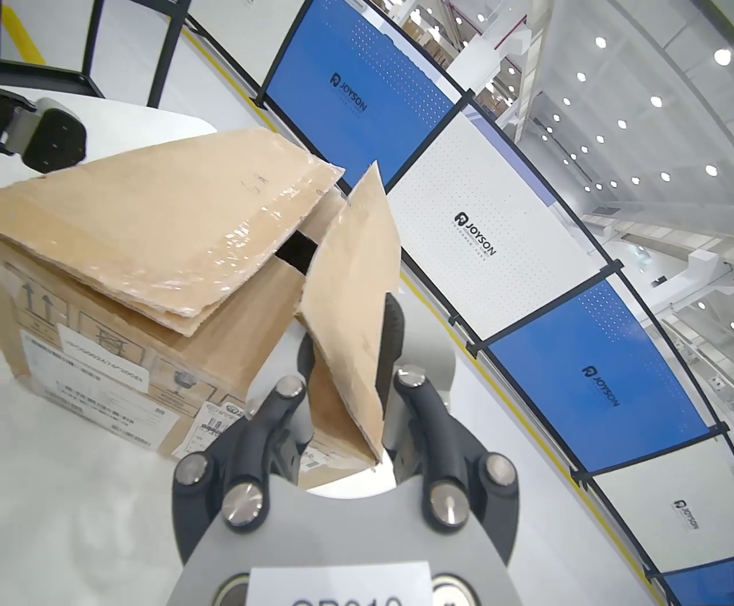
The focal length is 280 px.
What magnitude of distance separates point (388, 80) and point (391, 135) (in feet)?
1.281

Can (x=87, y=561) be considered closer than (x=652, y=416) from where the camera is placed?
Yes

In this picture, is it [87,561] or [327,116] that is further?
[327,116]

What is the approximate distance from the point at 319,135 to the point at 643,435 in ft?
11.651

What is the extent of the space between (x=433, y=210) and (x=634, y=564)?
3326 mm

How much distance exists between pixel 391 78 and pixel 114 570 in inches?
102.86

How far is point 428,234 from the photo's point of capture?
7.294 feet

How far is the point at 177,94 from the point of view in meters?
1.601

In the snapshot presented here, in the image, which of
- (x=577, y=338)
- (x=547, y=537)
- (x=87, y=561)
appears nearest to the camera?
(x=87, y=561)

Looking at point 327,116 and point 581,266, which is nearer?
point 581,266

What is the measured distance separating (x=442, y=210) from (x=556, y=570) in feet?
7.633

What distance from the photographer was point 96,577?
0.555ft

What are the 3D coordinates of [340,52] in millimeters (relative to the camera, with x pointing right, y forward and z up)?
(-114, 2031, 2029)

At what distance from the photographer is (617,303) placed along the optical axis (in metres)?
1.745

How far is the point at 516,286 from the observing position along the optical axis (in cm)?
202.2

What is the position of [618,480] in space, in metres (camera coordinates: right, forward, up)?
(2.165, 2.089, -1.392)

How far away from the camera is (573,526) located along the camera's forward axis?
1.717 meters

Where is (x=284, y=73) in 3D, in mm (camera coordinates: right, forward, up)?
(-636, 2315, 2102)

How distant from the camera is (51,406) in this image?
0.203 m

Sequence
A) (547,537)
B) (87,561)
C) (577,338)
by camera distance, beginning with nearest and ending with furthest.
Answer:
(87,561) < (547,537) < (577,338)

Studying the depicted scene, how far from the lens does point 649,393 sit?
1807 mm

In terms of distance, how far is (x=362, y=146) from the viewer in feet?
7.290

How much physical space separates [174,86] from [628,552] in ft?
15.959
